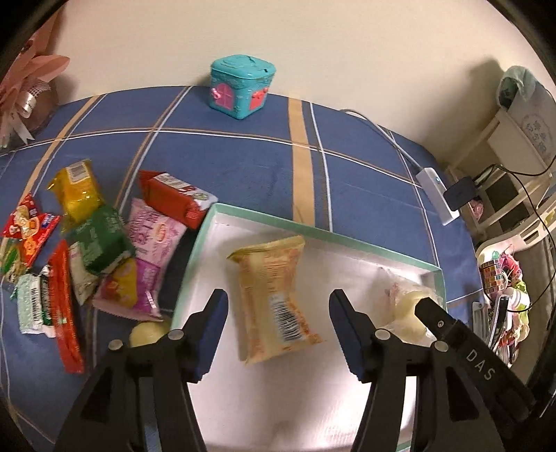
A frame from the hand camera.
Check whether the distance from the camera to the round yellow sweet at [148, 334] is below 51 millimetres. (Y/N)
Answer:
N
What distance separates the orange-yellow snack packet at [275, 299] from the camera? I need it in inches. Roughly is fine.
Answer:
around 6 inches
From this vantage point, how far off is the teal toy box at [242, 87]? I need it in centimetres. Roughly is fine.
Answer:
around 23 centimetres
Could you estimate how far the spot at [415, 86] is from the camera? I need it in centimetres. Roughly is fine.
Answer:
around 29 centimetres
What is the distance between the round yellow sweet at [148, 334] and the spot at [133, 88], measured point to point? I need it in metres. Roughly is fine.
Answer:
around 0.45 metres
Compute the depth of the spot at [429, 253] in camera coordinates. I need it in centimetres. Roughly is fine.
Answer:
around 27 centimetres
